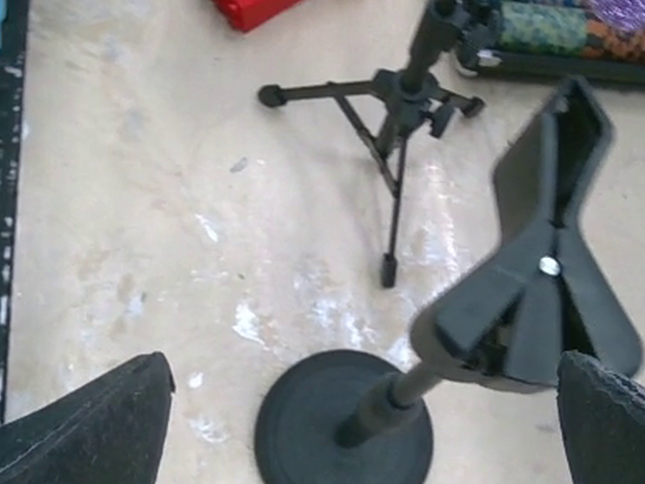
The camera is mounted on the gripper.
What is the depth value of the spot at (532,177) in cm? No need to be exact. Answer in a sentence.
The spot at (532,177) appears at a camera distance of 17 cm.

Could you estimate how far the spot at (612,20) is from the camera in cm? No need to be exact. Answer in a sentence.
In this image, the depth of the spot at (612,20) is roughly 36 cm.

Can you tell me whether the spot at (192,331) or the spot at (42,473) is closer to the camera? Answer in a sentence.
In this photo, of the spot at (192,331) and the spot at (42,473), the one closer to the camera is the spot at (42,473).

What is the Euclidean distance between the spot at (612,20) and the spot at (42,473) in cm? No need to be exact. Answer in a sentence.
The spot at (612,20) and the spot at (42,473) are 35 cm apart.

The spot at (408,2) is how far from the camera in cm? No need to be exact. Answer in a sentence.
Judging by eye, the spot at (408,2) is 58 cm from the camera.

